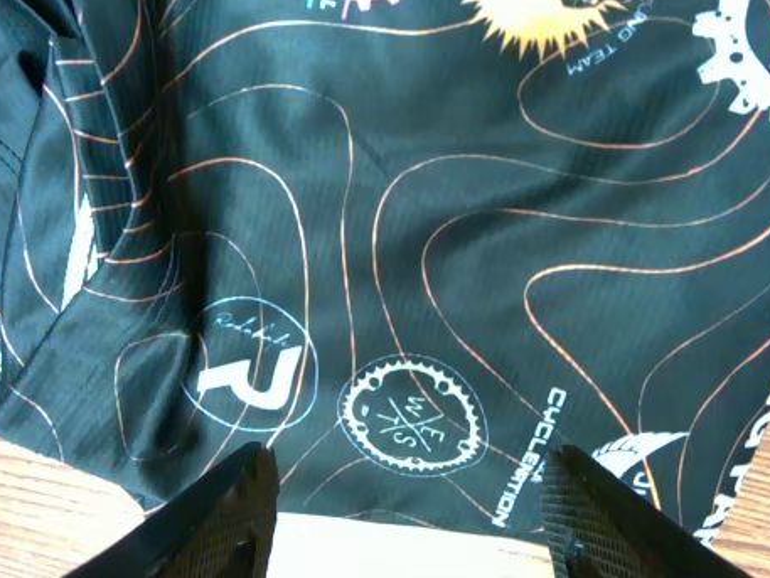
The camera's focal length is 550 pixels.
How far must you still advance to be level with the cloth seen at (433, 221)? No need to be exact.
I'd say 0.07 m.
